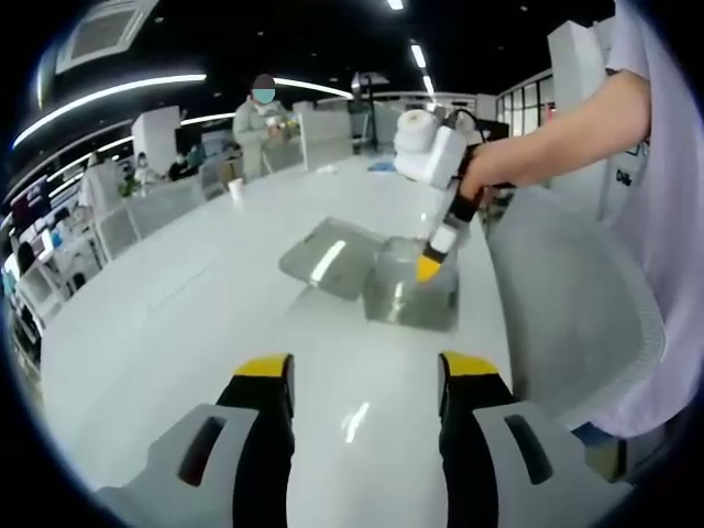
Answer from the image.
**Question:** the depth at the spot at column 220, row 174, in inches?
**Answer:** It's 100.9 inches away.

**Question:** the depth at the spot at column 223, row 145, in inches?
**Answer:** It's 137.2 inches away.

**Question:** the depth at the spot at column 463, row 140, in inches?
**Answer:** It's 7.8 inches away.

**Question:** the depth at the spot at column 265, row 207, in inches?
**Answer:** It's 31.1 inches away.

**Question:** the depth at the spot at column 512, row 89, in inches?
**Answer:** It's 152.1 inches away.

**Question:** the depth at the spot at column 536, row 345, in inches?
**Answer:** It's 8.3 inches away.

